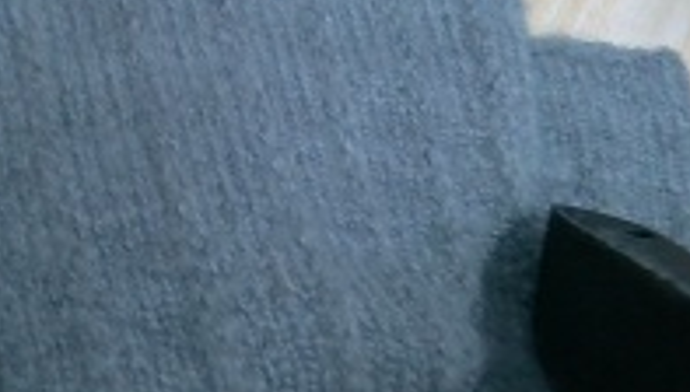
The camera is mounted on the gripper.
Of point (89,236) and point (600,211), which sits deeper in the scene? point (600,211)
distance from camera to the grey mitt seen at (246,190), in inches? Roughly is fine. 3
Which lies at the greater depth: point (380,61) or point (411,285)? point (380,61)
Does point (460,145) lie beyond 5.2 inches of the camera? Reply YES or NO. NO.
What's the z-distance of point (436,302) from the camera, in inches? Roughly is fine. 4
How much distance separates the camera from point (495,33), in inches? Roughly is fine. 5
How far is it from point (460,145) over to point (89,236), in inches? Roughly is fine. 2
